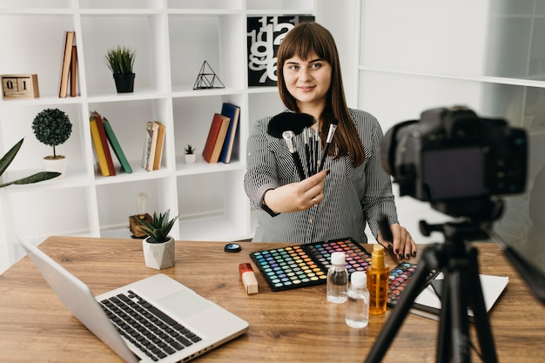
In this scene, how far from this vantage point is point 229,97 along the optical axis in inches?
130

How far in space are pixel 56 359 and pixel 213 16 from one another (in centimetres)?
272

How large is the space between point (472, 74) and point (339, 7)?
129cm

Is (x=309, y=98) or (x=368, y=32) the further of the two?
(x=368, y=32)

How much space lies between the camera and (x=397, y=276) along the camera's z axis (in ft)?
4.51

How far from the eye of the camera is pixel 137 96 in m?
2.89

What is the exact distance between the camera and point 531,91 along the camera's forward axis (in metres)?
2.07

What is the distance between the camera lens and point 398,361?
1033 millimetres

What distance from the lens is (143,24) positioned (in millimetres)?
3232

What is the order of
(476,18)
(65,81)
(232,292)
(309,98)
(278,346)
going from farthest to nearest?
(65,81), (476,18), (309,98), (232,292), (278,346)

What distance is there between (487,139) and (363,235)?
1.26 meters

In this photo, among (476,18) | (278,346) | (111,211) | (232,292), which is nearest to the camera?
(278,346)

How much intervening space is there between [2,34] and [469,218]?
9.94ft

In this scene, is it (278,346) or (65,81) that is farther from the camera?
(65,81)

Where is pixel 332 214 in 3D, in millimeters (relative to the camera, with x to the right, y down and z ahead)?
(214, 118, 1857)

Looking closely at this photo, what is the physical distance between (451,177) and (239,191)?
2.65 m

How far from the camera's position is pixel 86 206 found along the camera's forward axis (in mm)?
3410

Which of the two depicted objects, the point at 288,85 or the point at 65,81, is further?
the point at 65,81

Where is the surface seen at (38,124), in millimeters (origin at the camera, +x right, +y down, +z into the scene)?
(-1247, -302, 2768)

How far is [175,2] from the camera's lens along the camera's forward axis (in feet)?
10.8

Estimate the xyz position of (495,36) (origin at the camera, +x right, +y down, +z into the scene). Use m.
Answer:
(0.95, -0.61, 2.20)

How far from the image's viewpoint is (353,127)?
1.87 meters

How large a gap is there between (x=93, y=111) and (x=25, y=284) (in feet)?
5.96
